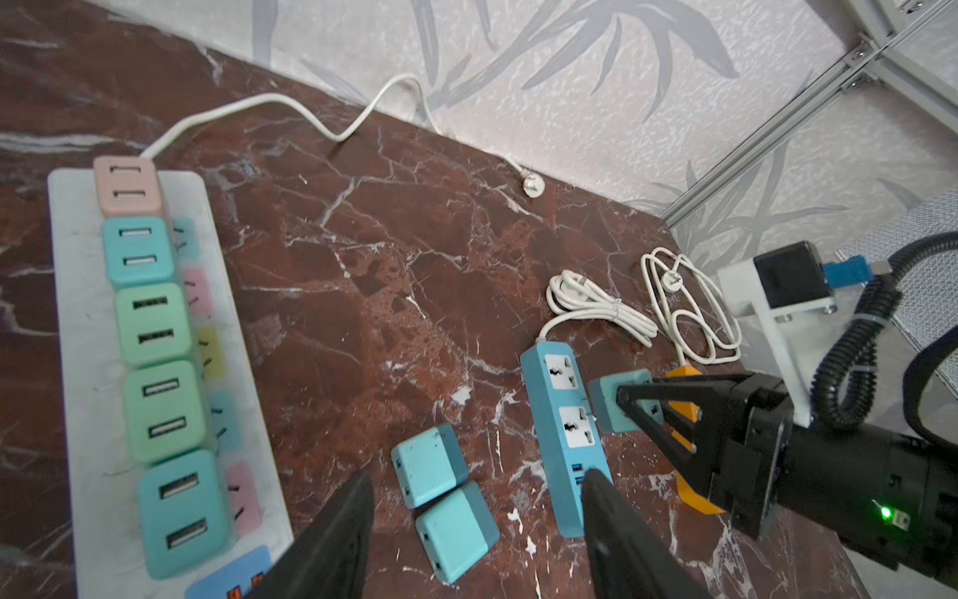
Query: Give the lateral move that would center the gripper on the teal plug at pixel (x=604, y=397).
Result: right by 105 mm
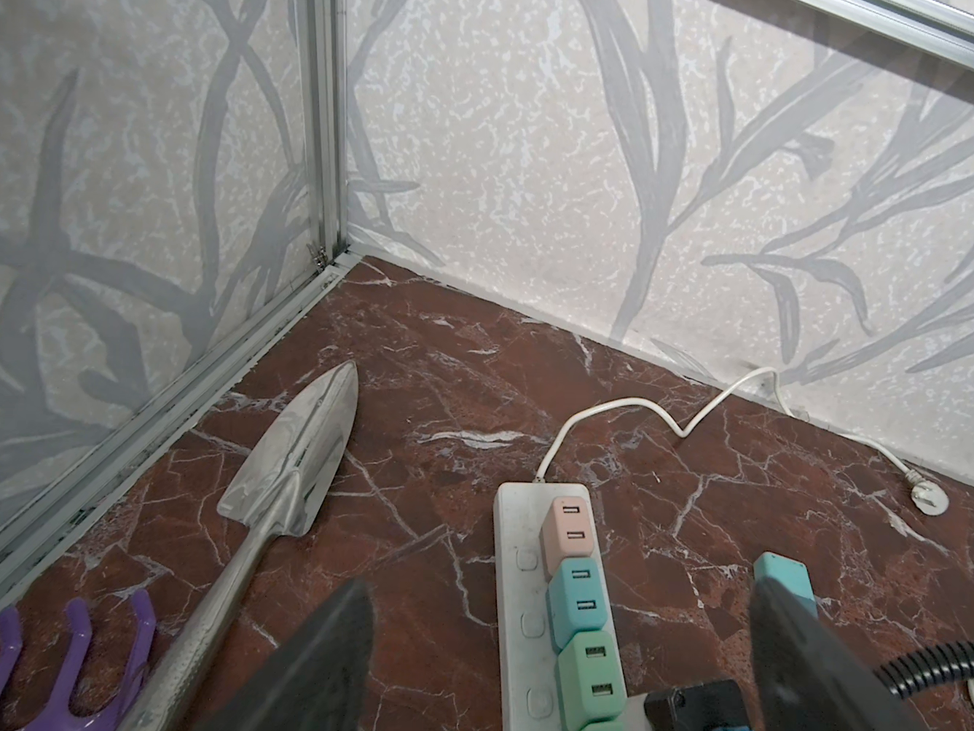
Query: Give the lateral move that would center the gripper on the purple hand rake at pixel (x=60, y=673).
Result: left by 283 mm
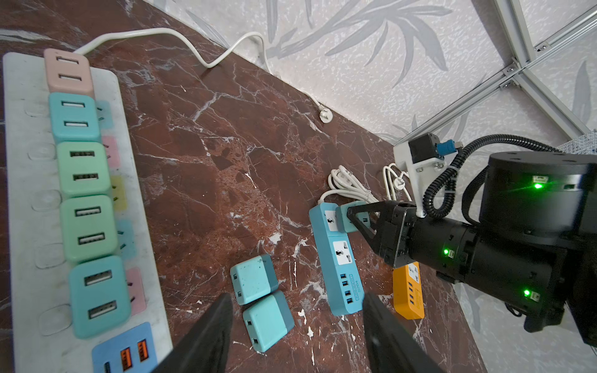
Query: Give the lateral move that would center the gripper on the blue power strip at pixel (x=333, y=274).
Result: right by 53 mm
